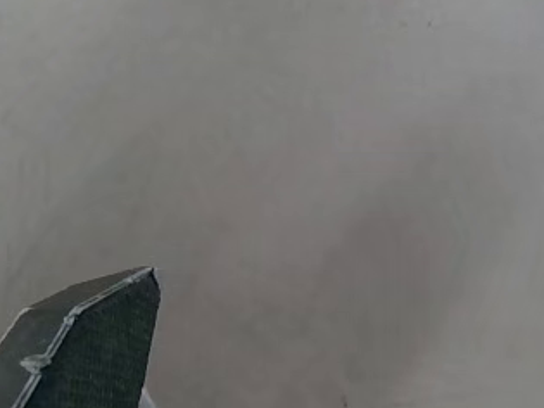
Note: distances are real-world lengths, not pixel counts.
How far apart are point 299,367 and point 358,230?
3.7 cm

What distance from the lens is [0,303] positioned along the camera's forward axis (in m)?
0.16

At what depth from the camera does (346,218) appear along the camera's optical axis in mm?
169

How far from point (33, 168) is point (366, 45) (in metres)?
0.10

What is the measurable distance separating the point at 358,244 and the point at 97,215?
6.4cm

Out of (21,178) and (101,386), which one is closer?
(101,386)

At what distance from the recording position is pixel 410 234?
16.6 centimetres

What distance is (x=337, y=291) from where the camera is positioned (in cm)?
15.9

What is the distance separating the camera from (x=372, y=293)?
15.8 cm

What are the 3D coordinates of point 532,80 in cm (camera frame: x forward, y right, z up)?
(19.2, 7.6, 3.6)

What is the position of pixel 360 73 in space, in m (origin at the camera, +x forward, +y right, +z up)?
(0.193, 0.025, 0.037)

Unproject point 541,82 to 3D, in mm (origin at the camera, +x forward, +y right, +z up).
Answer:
(192, 78, 35)

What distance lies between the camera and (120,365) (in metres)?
0.09

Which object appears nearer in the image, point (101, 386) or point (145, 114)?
point (101, 386)

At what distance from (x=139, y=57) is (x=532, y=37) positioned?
0.383 feet

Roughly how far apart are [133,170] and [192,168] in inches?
0.58

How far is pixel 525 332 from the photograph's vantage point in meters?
0.15

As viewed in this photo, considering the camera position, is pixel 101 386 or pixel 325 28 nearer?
pixel 101 386

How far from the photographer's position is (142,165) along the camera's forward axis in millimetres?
177

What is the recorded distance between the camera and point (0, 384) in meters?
0.07
